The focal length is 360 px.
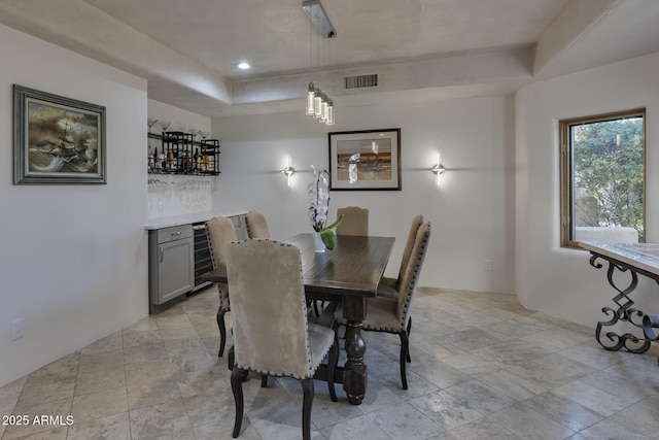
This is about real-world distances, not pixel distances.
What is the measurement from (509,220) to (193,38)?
13.0 feet

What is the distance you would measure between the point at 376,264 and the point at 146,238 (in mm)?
2488

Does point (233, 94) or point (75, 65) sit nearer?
point (75, 65)

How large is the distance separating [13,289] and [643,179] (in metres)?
4.97

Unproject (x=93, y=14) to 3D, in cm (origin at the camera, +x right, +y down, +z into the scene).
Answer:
(-180, -156, 272)

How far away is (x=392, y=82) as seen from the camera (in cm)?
402

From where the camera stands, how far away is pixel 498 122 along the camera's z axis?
4273 millimetres

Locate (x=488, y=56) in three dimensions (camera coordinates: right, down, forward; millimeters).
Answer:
(1658, -1706, 3711)

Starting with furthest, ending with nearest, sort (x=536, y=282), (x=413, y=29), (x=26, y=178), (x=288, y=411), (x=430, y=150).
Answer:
(x=430, y=150), (x=536, y=282), (x=413, y=29), (x=26, y=178), (x=288, y=411)

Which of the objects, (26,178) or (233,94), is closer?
(26,178)

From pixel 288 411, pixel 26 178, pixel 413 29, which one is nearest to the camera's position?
pixel 288 411

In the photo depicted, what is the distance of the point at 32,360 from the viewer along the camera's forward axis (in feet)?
8.41

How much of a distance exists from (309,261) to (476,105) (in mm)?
3129

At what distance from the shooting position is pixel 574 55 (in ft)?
9.64

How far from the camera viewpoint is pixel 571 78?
3.42 m

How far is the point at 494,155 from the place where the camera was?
4.31 metres

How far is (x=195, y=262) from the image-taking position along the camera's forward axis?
4.20 meters

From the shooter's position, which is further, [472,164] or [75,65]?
[472,164]

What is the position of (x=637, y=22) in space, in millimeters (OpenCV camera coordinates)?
(2043, -1310, 2359)

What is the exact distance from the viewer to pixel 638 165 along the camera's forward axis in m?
3.12

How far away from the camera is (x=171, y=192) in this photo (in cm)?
471

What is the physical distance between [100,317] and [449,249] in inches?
152

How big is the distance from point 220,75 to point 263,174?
58.0 inches
